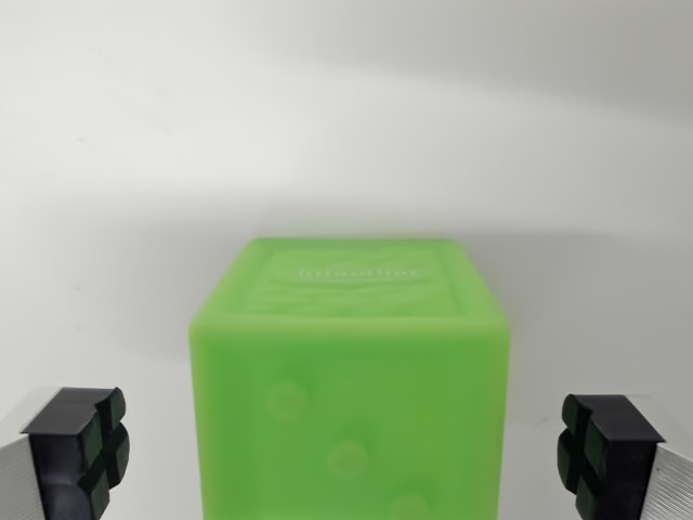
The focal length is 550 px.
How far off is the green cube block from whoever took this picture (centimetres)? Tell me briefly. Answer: 9.5 centimetres or so.
